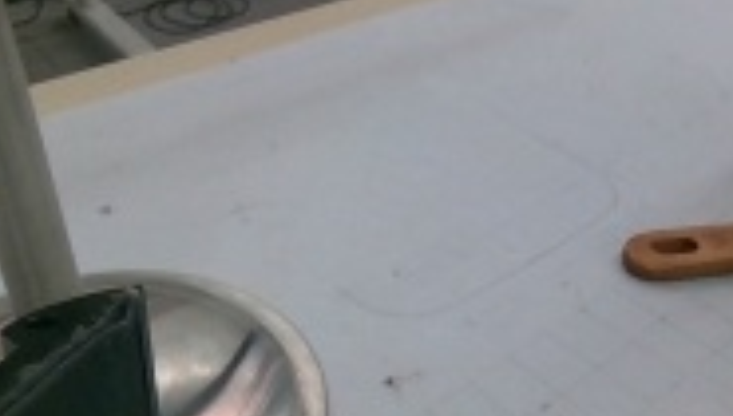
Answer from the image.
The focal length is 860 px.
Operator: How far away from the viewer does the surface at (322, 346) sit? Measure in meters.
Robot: approx. 0.302 m
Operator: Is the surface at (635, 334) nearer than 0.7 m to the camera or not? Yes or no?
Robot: yes
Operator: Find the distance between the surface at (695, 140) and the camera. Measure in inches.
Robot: approx. 16.6 in
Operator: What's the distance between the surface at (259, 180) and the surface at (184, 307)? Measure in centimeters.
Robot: approx. 9.6 cm
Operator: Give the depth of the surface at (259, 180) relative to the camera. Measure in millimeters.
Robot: approx. 394 mm
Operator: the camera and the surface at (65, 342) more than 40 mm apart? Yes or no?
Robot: yes
